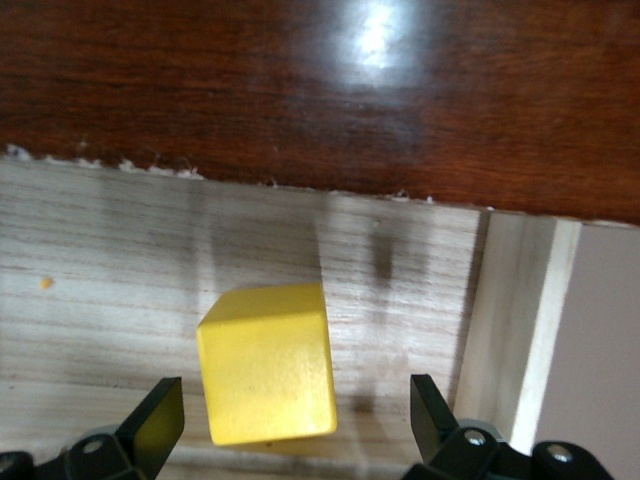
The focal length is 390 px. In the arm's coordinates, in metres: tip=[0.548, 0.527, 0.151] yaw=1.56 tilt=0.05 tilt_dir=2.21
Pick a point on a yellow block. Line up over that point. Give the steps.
Yellow block: at (267, 365)
Spot straight below the gripper: (296, 382)
Error right in the picture ≈ -0.010 m
Error up in the picture ≈ 0.014 m
Picture right, in the arm's axes = (cos(yaw), sin(yaw)) = (cos(1.56), sin(1.56)) = (0.011, 1.000)
Picture up, in the arm's axes = (-sin(yaw), cos(yaw)) = (-1.000, 0.011)
Move = error right × picture right + error up × picture up = -0.010 × (0.011, 1.000) + 0.014 × (-1.000, 0.011) = (-0.014, -0.010) m
New position = tip + move = (0.548, 0.527) + (-0.014, -0.010) = (0.534, 0.517) m
Length of the move = √((-0.014)² + (-0.010)²) = 0.017 m
Lined up before the move (within 0.02 m)? 0.017 < 0.02, so yes
